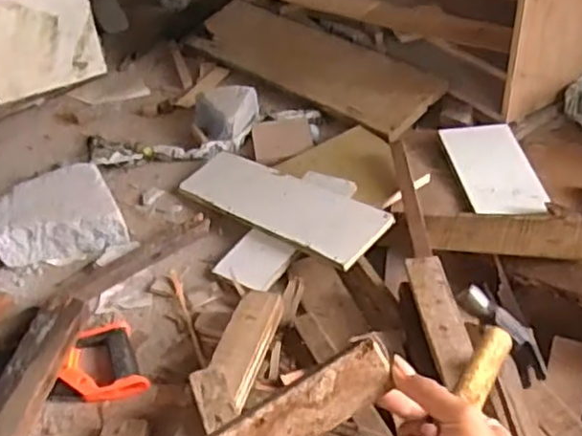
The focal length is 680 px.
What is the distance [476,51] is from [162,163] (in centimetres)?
70.4

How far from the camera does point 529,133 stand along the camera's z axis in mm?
1320

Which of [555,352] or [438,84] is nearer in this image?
[555,352]

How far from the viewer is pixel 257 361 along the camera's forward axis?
899mm

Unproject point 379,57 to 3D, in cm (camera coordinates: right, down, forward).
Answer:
(19.9, -35.9, 153.4)

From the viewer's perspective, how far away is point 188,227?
1138mm

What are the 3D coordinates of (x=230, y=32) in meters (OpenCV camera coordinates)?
(-0.147, -0.450, 1.674)

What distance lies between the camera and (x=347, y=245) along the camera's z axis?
107.3cm

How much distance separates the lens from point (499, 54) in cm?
142.6

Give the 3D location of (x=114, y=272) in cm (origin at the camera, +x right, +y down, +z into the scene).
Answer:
(-28.1, 8.8, 109.3)

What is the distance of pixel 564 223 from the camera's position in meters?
0.97

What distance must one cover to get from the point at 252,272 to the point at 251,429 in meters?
0.57

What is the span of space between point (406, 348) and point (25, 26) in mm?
1052

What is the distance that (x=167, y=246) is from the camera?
1.13 metres

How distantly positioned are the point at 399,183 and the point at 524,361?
0.56 meters

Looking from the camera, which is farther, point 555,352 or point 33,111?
point 33,111

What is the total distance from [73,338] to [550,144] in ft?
3.02

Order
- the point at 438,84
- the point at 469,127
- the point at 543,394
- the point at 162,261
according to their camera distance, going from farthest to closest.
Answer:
the point at 438,84
the point at 469,127
the point at 162,261
the point at 543,394

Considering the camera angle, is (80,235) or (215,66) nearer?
(80,235)

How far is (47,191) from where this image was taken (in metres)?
1.18

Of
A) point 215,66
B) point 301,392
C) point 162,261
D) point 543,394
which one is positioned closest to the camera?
point 301,392

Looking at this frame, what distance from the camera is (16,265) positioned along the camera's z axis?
3.722 feet

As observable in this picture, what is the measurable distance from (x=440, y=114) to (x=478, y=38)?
238 mm
